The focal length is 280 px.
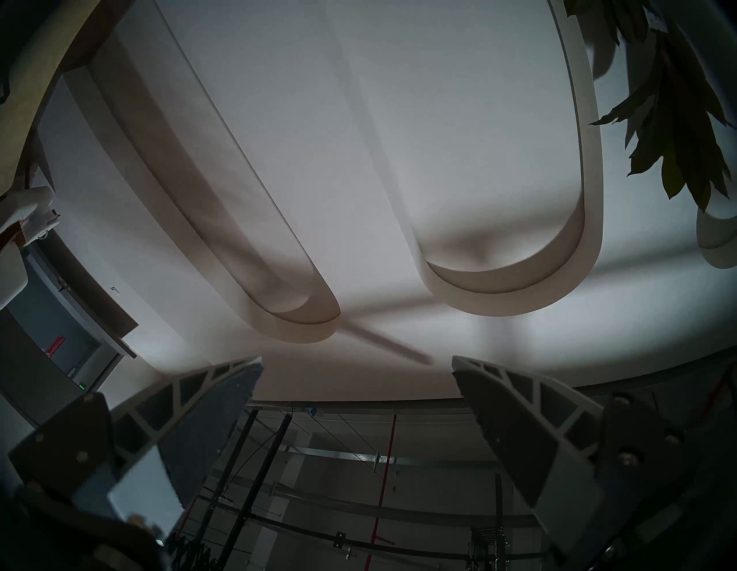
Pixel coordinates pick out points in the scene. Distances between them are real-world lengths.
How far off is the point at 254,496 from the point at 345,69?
8.778ft

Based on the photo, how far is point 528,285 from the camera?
1.468m

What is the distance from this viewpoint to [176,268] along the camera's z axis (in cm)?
171.8

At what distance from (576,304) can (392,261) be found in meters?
0.923

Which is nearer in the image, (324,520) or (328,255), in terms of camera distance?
(328,255)

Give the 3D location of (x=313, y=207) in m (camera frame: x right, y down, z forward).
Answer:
(-0.210, -0.338, 1.228)

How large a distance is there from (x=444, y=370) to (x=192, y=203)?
1899mm

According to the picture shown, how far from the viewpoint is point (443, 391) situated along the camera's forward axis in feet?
6.525

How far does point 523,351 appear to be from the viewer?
1.539m

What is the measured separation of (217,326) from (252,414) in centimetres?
222.1

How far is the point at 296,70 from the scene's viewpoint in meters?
0.884

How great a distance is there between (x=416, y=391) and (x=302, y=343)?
92.7 centimetres

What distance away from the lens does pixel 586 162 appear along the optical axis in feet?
3.179

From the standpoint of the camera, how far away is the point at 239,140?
1.086 m

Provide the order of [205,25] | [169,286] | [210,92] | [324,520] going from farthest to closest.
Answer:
[324,520]
[169,286]
[210,92]
[205,25]

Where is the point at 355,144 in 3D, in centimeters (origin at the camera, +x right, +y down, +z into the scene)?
(-2.2, -51.9, 101.8)

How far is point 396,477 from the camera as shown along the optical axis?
3.786 m

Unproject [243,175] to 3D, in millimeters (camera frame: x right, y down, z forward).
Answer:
(-615, -562, 1402)

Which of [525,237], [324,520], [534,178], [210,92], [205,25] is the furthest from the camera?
[324,520]

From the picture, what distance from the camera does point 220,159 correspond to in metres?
1.365

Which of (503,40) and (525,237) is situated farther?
(525,237)

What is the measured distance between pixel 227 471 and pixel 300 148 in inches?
147.37

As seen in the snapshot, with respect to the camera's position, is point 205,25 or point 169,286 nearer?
point 205,25
